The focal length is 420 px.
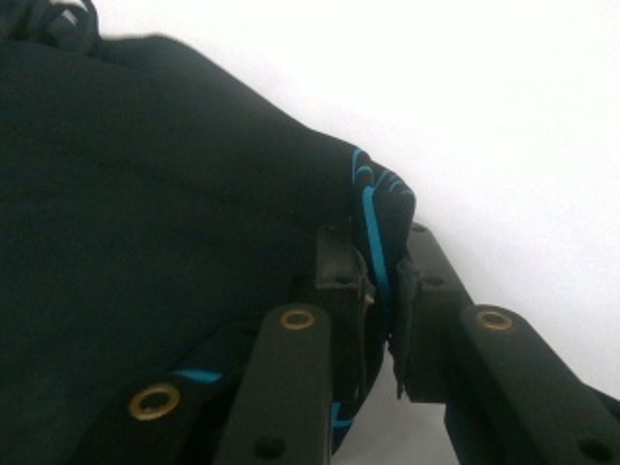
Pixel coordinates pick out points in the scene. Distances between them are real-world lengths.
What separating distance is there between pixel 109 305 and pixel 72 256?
0.02 meters

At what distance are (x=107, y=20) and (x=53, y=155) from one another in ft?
0.26

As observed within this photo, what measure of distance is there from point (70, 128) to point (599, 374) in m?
0.20

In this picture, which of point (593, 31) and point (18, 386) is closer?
point (18, 386)

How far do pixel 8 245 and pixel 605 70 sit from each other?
0.822ft

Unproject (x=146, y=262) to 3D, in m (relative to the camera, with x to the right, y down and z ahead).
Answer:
(-0.050, 0.009, 0.131)

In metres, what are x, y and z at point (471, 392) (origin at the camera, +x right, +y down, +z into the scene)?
(0.025, 0.024, 0.062)

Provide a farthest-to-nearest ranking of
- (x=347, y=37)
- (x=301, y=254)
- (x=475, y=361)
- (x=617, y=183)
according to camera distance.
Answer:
(x=347, y=37) → (x=617, y=183) → (x=301, y=254) → (x=475, y=361)

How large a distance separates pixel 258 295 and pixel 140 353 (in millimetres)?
36

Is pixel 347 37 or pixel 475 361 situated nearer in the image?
pixel 475 361

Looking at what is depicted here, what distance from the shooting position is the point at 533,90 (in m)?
0.18

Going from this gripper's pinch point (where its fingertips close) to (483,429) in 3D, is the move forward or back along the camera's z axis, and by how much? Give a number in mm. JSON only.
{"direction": "back", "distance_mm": 53}

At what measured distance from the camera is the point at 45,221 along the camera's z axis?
138mm

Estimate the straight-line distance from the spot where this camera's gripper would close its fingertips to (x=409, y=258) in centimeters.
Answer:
2.5

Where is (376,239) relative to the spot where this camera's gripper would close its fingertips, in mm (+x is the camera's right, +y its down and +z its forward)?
(1, -7, -19)

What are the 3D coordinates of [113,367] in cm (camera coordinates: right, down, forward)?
(-5.3, 3.7, 11.6)

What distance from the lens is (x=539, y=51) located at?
192 mm

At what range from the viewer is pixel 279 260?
0.424 feet

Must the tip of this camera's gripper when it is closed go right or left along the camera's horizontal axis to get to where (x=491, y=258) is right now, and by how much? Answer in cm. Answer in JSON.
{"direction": "right", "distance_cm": 5.0}

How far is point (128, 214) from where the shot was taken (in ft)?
0.46

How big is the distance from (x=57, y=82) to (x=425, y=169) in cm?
14.1

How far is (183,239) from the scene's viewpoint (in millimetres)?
135

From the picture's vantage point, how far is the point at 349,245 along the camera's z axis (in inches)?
3.74

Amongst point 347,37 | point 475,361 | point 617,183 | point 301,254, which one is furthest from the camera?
point 347,37

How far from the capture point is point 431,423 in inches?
4.78

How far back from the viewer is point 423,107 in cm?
17.3

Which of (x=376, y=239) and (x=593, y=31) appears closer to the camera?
(x=376, y=239)
